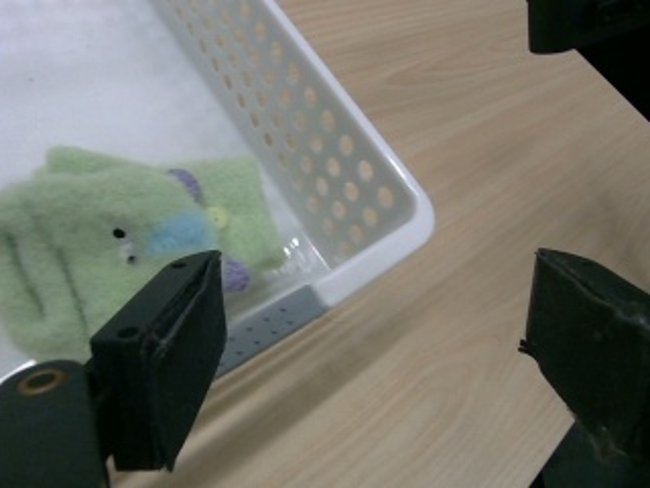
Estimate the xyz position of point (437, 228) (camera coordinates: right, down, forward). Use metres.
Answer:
(0.074, -0.010, 0.284)

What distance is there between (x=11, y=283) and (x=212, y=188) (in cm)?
8.4

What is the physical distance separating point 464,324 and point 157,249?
17.5cm

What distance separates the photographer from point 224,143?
10.37 inches

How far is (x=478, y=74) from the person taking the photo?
38.5 centimetres

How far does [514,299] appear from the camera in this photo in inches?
10.90

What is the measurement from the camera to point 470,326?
10.09 inches

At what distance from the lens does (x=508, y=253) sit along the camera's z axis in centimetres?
29.4

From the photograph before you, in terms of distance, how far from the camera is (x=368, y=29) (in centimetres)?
36.7

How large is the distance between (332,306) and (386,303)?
10.9 cm

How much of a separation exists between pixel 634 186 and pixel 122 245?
41.5 centimetres

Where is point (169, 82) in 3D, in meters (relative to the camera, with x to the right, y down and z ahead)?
(-0.094, -0.099, 0.272)

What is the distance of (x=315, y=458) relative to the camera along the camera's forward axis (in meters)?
0.20

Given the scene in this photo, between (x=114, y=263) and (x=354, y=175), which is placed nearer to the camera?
(x=114, y=263)

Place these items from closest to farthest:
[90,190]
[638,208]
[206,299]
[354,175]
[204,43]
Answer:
[206,299], [90,190], [354,175], [204,43], [638,208]

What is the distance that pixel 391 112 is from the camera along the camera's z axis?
32.5cm

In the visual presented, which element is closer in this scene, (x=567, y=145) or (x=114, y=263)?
(x=114, y=263)

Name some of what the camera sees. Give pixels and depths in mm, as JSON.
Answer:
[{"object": "green plush toy", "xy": [106, 245], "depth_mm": 163}, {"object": "white basket", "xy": [391, 192], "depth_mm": 186}]
